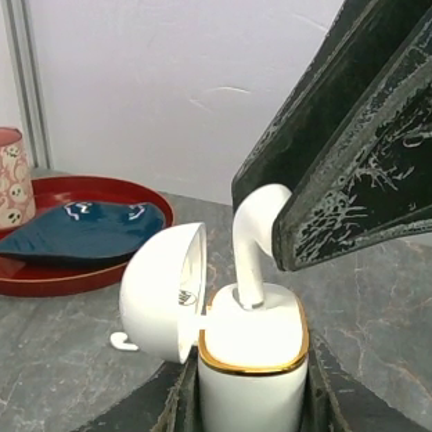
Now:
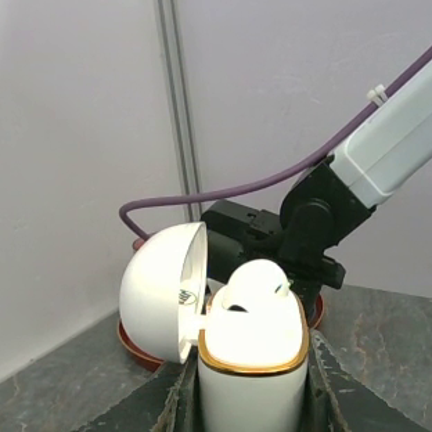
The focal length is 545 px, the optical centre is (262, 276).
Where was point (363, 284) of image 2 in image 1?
[217, 200]
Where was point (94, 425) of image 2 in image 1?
on the gripper
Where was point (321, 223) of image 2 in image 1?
moved
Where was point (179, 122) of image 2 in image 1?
[10, 0]
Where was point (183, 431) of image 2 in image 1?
on the gripper
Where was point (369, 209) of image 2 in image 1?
moved
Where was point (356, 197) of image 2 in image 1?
moved
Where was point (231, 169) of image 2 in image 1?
[75, 64]
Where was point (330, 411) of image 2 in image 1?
on the gripper
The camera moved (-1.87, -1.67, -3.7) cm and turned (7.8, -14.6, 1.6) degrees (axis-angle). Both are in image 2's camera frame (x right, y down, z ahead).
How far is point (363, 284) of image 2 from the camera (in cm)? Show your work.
Match in image 1: (217, 200)
Lens distortion: small
Without the rotation = (217, 200) rotated by (-7.8, 14.6, -1.6) degrees = (356, 274)
Parallax in y = 274 - 284 = -10 px
Pixels from centre = 274 - 276 = -2 px
Depth = (focal length * move down - pixels from centre * move ahead) / parallax = (545 * (-1.67) - (-2) * (-3.7)) / (-10) = (-910.15 - 7.4) / (-10) = -917.55 / (-10) = 91.8 cm
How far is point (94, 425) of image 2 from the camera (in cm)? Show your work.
Match in image 1: it moves with the camera, so can't triangulate
Depth by eye ~ 8.6 cm
